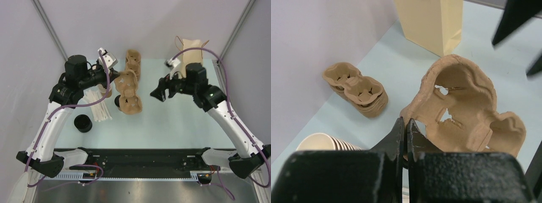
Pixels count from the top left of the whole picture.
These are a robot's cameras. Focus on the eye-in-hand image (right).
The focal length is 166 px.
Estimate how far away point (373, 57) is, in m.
0.716
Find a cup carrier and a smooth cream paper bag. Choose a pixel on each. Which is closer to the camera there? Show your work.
Cup carrier: at (470, 110), depth ≈ 18.5 cm
Smooth cream paper bag: at (434, 23), depth ≈ 51.8 cm
Comparison: 18.5 < 51.8
Answer: cup carrier
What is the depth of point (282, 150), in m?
0.623
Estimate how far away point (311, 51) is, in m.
0.535
